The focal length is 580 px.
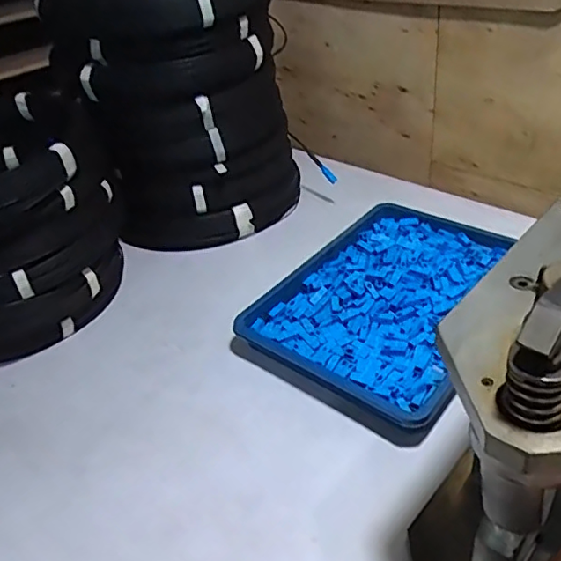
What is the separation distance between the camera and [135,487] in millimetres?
517

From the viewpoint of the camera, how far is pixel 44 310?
25.26 inches

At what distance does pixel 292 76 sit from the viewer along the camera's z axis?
111.4 cm

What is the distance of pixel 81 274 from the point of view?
0.66 meters

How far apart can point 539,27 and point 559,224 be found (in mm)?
501

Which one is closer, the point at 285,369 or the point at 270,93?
the point at 285,369

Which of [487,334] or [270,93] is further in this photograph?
[270,93]

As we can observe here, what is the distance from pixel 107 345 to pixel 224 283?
0.17m

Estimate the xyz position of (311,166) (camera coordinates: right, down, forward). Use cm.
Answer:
(5.0, -18.5, 93.1)

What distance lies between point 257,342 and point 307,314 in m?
0.07

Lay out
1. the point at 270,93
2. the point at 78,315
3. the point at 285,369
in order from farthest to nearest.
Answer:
the point at 270,93 → the point at 78,315 → the point at 285,369

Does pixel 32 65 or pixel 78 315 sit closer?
pixel 78 315

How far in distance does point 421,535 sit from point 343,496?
0.07 metres

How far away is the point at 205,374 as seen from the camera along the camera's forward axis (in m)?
0.64

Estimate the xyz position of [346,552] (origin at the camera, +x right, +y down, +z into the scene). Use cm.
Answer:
(5.2, 21.6, 46.6)

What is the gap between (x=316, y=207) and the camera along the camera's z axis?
0.90 m

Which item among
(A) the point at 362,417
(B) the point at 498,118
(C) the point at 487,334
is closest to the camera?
(C) the point at 487,334

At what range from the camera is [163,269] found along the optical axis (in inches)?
31.38

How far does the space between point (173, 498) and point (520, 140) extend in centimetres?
71.1

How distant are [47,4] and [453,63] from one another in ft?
1.91

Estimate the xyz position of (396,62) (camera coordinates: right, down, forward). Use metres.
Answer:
(0.196, -0.369, 0.967)

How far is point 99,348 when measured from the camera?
0.68m

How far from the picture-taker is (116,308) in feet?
2.39
